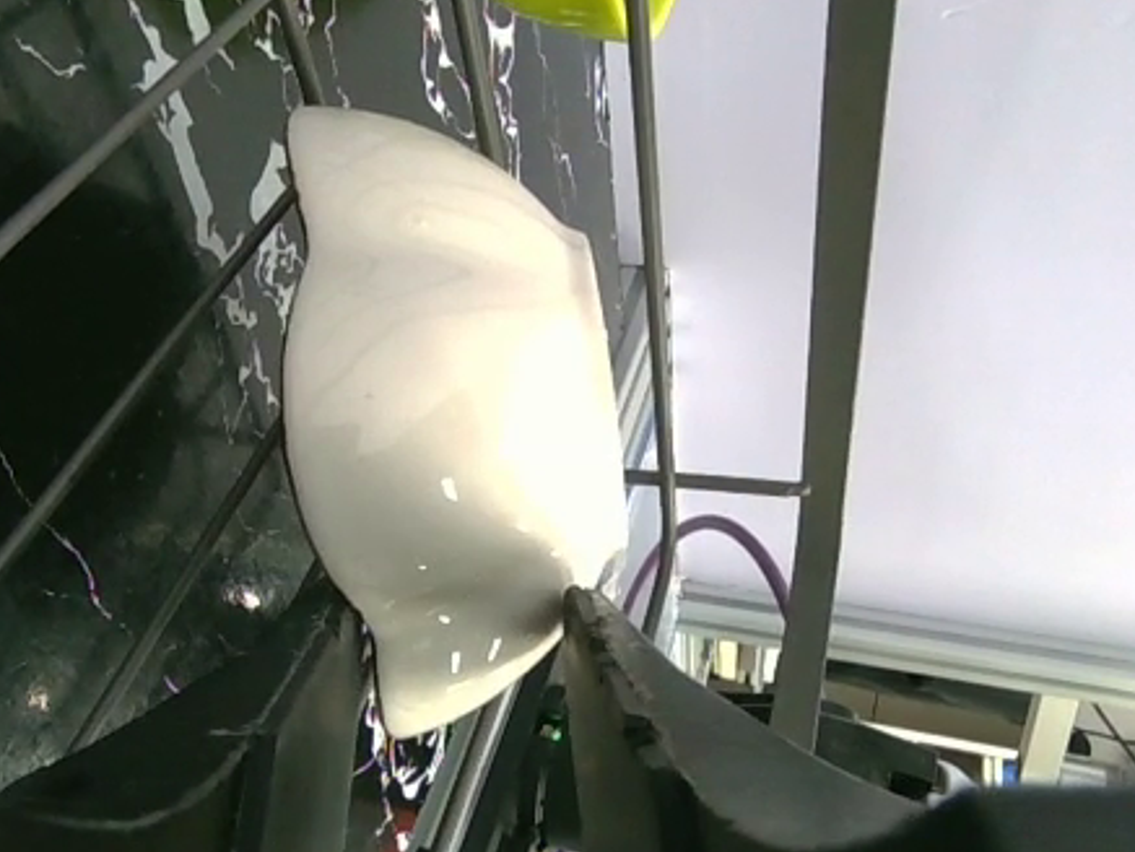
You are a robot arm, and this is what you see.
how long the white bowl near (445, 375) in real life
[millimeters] 84 millimeters.
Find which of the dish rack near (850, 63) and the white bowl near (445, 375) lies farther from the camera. The dish rack.
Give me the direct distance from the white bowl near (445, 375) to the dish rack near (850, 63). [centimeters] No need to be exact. 9 centimeters.
